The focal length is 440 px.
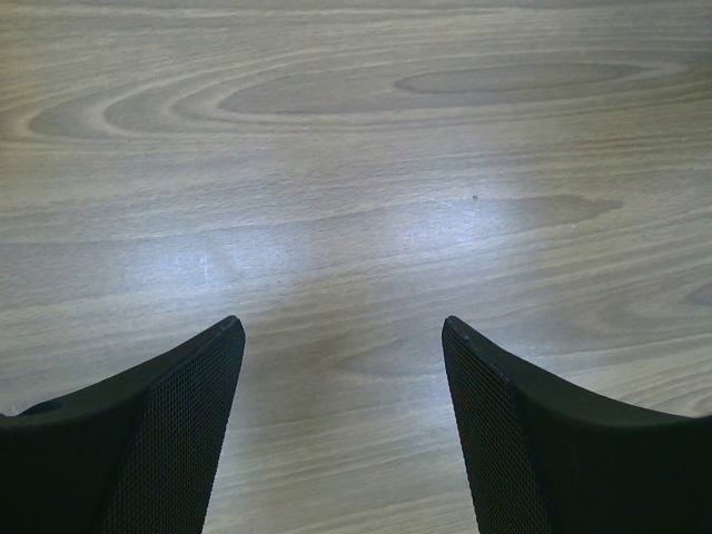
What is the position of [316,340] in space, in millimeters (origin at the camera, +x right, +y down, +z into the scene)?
(-22, 36, 230)

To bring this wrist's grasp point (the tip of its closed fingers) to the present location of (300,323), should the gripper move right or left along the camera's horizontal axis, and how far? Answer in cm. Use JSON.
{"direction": "left", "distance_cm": 2.4}

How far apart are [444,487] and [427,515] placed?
0.057 feet

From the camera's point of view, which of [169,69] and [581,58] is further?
[581,58]

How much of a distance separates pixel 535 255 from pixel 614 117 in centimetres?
9.9

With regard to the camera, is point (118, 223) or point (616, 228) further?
point (616, 228)

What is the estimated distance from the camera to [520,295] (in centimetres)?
24.7

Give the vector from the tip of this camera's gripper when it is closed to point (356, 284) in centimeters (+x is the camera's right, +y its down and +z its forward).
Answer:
(0.5, -1.2, 8.5)

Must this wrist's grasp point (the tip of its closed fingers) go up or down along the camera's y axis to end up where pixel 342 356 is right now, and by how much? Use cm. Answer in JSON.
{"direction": "down", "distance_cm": 2.6}

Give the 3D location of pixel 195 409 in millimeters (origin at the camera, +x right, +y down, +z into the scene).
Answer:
(-40, 34, 106)

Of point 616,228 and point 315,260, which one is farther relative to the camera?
point 616,228

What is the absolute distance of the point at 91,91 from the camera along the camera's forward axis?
0.715 feet

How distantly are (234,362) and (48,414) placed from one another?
72 mm

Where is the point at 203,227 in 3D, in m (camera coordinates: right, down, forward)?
(-0.080, -0.023, 0.224)

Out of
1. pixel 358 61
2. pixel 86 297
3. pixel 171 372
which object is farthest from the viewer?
pixel 358 61

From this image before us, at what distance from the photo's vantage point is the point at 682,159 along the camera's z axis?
26.5 cm

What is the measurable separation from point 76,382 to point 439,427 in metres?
0.188

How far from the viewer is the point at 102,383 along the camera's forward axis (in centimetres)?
9.0

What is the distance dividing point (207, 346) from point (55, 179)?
0.532ft

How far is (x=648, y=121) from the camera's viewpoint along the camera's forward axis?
262mm

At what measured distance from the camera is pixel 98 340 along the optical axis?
215 millimetres

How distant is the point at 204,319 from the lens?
0.729 ft

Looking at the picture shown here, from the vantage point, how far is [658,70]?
0.867ft

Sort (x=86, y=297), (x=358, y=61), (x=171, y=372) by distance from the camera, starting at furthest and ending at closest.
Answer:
1. (x=358, y=61)
2. (x=86, y=297)
3. (x=171, y=372)

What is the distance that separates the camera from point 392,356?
23.6 cm

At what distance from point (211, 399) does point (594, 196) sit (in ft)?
0.786

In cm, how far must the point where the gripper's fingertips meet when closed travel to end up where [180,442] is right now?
6.4
